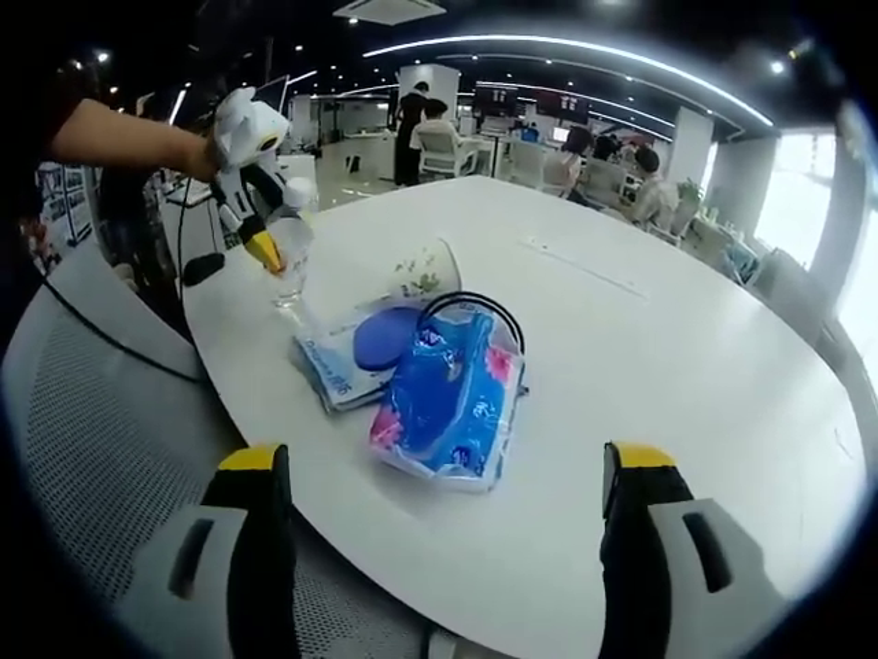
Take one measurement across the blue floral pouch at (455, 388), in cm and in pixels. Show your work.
Actual size ≈ 10.4 cm
Endpoints: (397, 366), (513, 410)
Apparent size = √((513 − 397)² + (410 − 366)²) = 124 px
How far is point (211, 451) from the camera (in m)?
0.189
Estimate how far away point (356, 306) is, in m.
0.364
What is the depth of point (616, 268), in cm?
54.7
